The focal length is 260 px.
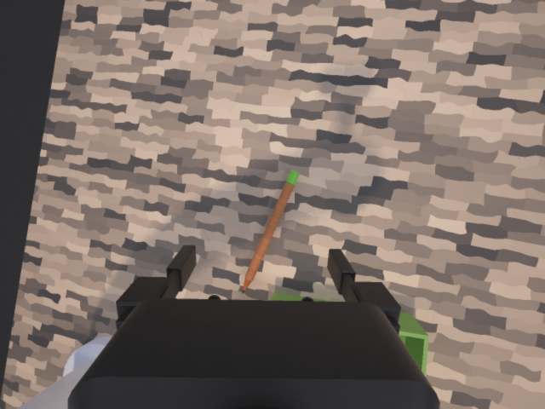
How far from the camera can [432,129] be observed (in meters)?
0.248

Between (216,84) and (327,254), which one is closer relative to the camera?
(327,254)

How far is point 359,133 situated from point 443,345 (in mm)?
213

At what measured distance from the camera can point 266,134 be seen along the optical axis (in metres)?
0.278

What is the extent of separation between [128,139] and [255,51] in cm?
17.7

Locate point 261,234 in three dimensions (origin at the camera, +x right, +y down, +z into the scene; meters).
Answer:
(-0.011, 0.032, 0.278)

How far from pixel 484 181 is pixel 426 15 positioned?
0.165 meters

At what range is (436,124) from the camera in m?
0.247

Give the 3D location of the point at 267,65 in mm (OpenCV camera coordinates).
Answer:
(-5, -147, 279)

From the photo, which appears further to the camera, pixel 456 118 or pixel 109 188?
pixel 109 188

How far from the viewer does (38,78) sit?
133.5 cm

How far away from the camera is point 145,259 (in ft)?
0.995

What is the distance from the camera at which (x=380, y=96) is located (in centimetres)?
25.7

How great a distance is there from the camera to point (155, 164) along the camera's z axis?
0.993ft

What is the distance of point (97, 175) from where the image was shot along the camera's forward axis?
31.7cm

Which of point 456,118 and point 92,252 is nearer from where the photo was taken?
point 456,118

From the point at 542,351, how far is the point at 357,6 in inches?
14.10
